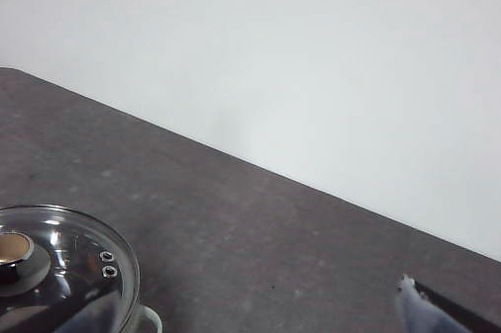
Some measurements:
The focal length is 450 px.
| the lid at column 64, row 253 left-right offset | Left by 8.6 inches. |
